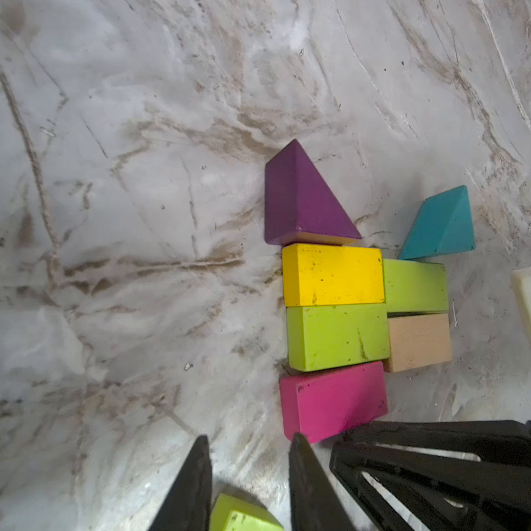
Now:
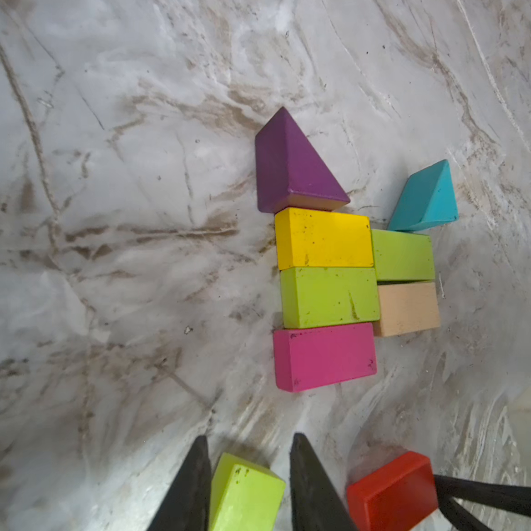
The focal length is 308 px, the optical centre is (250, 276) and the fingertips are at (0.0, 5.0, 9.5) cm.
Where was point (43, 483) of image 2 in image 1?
[34, 528]
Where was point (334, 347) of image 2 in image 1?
[341, 389]
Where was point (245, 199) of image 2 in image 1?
[252, 227]
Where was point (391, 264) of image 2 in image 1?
[403, 295]
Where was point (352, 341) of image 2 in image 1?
[361, 382]
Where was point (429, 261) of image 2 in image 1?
[442, 291]
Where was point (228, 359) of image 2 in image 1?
[228, 396]
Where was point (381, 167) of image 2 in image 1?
[395, 190]
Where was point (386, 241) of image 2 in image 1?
[398, 271]
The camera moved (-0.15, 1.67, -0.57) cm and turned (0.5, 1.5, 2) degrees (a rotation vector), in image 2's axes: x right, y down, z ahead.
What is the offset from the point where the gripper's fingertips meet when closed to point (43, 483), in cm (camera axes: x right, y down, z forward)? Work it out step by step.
In image 1: (34, 528)
Lens distortion: small
With the camera's turn undone = (34, 528) rotated by (-0.5, -1.5, -2) degrees = (29, 545)
Parallax in y = 545 - 483 = 62 px
Pixels from centre = 545 - 276 = 269 px
Depth = (focal length × move down - pixels from centre × move ahead) / parallax = (308 × 1.67 - 269 × (-0.57)) / 62 = (514.36 - (-153.33)) / 62 = 667.69 / 62 = 10.8 cm
Right of the camera ≈ -7.3 cm
Down from the camera ≈ 6.8 cm
From the fingertips = (right, down, depth) - fingertips = (-7.3, 6.8, 10.8) - (0.0, 5.0, 9.5) = (-7.3, 1.8, 1.3) cm
If I closed now, would that point be between the fingertips? no
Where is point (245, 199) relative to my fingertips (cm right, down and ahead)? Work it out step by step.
In image 1: (252, 227)
Lens distortion: small
With the camera's turn undone = (252, 227) rotated by (-0.5, -1.5, -2) degrees = (242, 230)
Parallax in y = 230 - 199 = 31 px
Pixels from centre = 230 - 276 = -46 px
Depth = (focal length × move down - pixels from centre × move ahead) / parallax = (308 × 1.67 - (-46) × (-0.57)) / 31 = (514.36 - 26.22) / 31 = 488.14 / 31 = 15.7 cm
Right of the camera ≈ -0.2 cm
Down from the camera ≈ -3.7 cm
From the fingertips = (right, down, depth) - fingertips = (-0.2, -3.7, 15.7) - (0.0, 5.0, 9.5) = (-0.2, -8.7, 6.2) cm
If I closed now, would that point be between the fingertips? no
